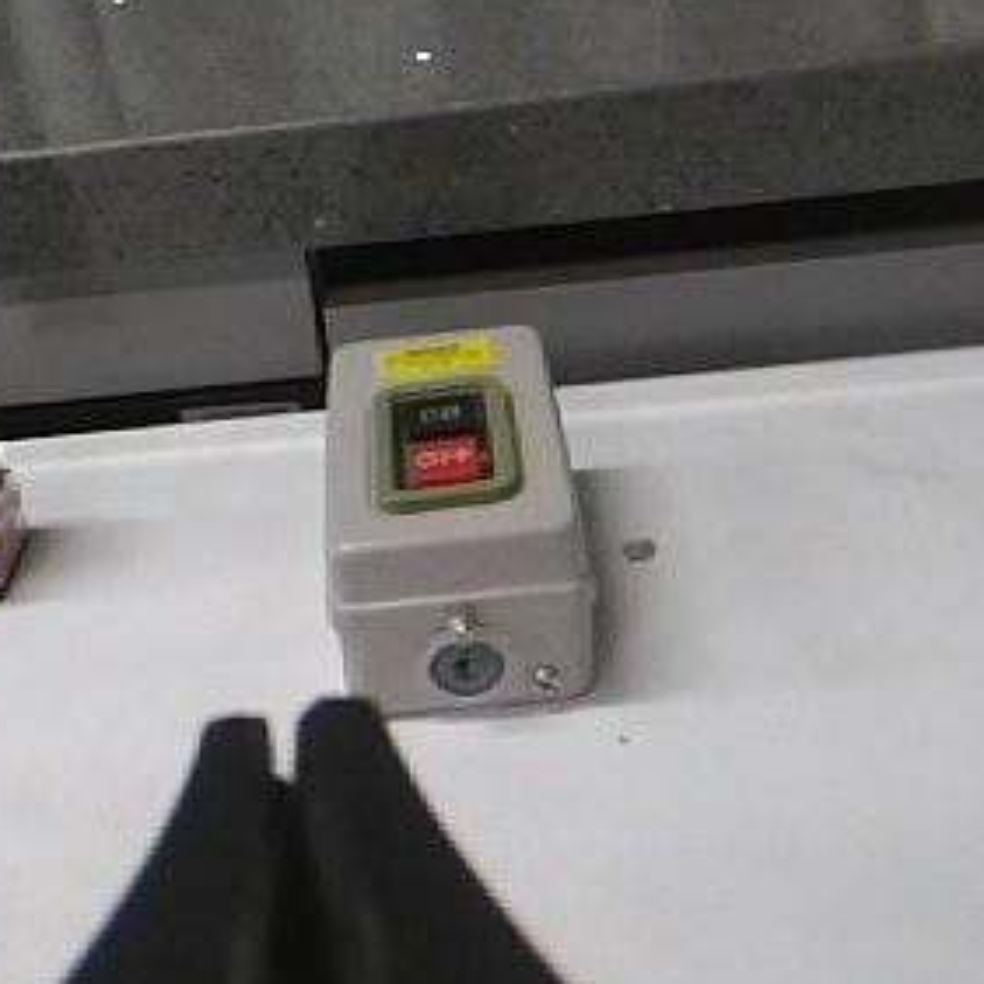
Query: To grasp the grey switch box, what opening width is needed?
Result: 5.5 cm
